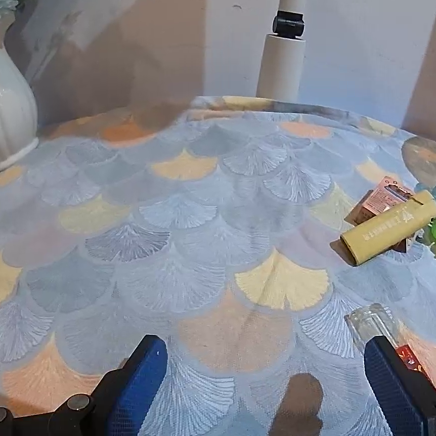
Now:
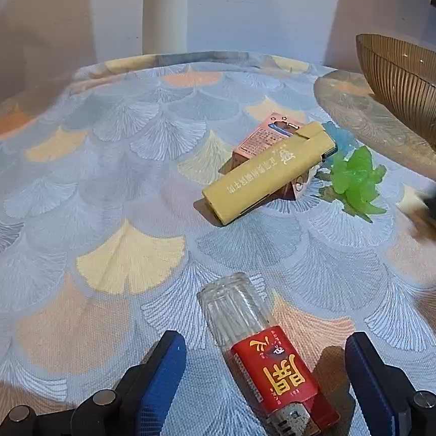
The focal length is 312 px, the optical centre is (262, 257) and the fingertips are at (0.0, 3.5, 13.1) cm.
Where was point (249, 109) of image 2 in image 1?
[358, 167]
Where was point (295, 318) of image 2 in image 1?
[415, 341]
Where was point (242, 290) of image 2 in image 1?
[379, 317]
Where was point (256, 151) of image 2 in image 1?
[379, 208]
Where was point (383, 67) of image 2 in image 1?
out of view
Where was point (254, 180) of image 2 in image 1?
[383, 233]
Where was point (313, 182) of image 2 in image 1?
[416, 240]
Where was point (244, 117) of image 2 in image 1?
[356, 174]
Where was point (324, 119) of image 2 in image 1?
[415, 184]
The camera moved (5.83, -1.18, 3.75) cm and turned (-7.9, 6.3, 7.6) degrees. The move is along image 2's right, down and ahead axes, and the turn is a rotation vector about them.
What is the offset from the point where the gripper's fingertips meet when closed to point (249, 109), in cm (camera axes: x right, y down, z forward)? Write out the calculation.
Match in image 1: (358, 167)
Lens distortion: too large to triangulate
Depth ≈ 23.9 cm
Right of the camera ≈ -1.1 cm
Down from the camera ≈ -12.3 cm
From the fingertips = (right, down, depth) − fingertips = (-1.1, -12.3, 23.9) − (0.0, 3.5, 13.1) = (-1.1, -15.8, 10.8) cm
Between the fingers? no
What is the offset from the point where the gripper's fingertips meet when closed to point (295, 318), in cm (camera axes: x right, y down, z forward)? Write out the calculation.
Match in image 1: (415, 341)
Lens distortion: too large to triangulate
Depth ≈ 13.4 cm
Right of the camera = (x − centre x) × depth / focal length = (295 − 262) × 13.4 / 312 = 1.4 cm
Down from the camera = (y − centre y) × depth / focal length = (318 − 257) × 13.4 / 312 = 2.6 cm
From the fingertips = (right, down, depth) − fingertips = (1.4, 2.6, 13.4) − (0.0, 3.5, 13.1) = (1.4, -0.9, 0.3) cm
Between the fingers? maybe
